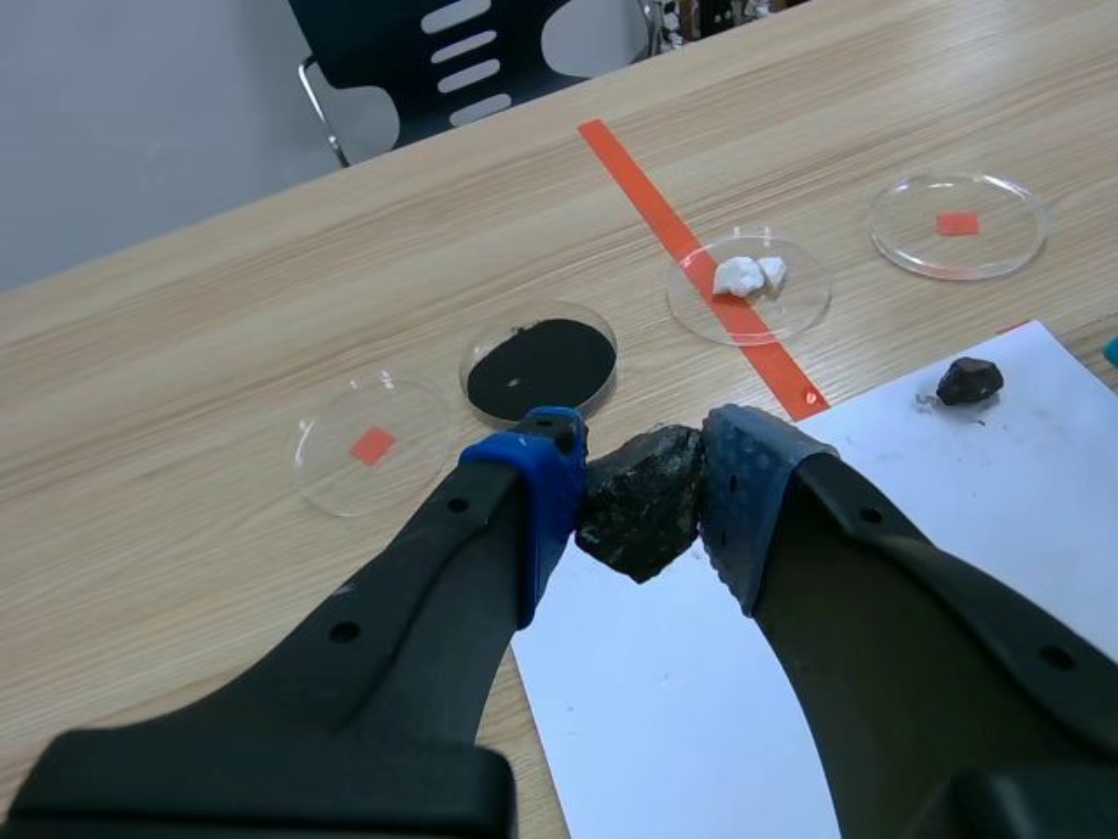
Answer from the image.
(1) How far are the white paper sheet @ column 944, row 525 and the dark lumpy mineral @ column 640, row 521 from each other?
[1] 8 inches
[2] 2 inches
[3] 1 inch
[4] 4 inches
Solution: 1
(2) Width across the dark lumpy mineral @ column 640, row 521, please.
[1] 2 inches
[2] 1 inch
Solution: 2
(3) Which is nearer to the camera, would you say: the dark lumpy mineral @ column 640, row 521 or the white paper sheet @ column 944, row 525?
[1] the white paper sheet
[2] the dark lumpy mineral
Solution: 2
